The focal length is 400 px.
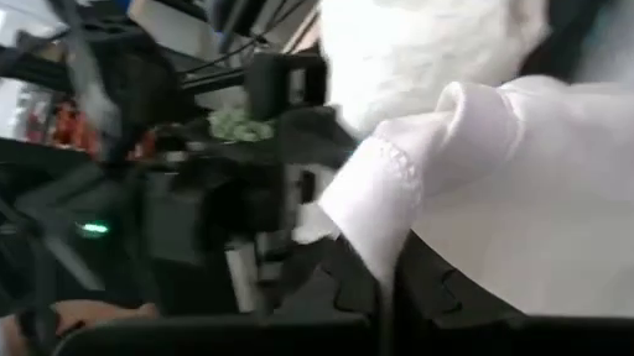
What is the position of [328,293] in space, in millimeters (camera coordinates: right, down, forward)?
(2, 18, 64)

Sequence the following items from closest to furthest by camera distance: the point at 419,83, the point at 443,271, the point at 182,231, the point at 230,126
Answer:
the point at 443,271 < the point at 182,231 < the point at 419,83 < the point at 230,126

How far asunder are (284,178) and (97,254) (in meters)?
0.122

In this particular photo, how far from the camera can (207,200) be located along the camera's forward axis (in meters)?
0.227

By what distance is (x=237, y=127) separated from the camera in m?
0.589

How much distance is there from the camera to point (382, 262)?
8.3 centimetres

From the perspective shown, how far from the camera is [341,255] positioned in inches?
3.13

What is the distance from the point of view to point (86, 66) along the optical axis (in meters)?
0.267

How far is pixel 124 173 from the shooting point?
26.9 cm

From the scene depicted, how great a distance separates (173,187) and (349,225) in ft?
0.540

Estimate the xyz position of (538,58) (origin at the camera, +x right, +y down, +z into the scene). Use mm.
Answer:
(172, -93, 298)

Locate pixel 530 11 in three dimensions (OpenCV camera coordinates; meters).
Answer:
(0.154, -0.120, 0.275)

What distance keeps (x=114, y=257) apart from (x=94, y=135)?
8.2 cm

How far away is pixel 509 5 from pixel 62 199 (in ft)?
1.069

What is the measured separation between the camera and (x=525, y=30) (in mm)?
275

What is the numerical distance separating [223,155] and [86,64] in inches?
4.43

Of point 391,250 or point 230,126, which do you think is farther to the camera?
point 230,126

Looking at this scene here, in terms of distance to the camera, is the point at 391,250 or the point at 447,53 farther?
the point at 447,53

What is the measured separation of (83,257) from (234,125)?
1.196ft

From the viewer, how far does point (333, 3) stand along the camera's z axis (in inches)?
16.61

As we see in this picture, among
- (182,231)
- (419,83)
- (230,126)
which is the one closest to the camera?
(182,231)

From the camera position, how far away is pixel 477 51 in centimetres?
29.0

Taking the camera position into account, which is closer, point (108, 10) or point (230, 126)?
point (108, 10)
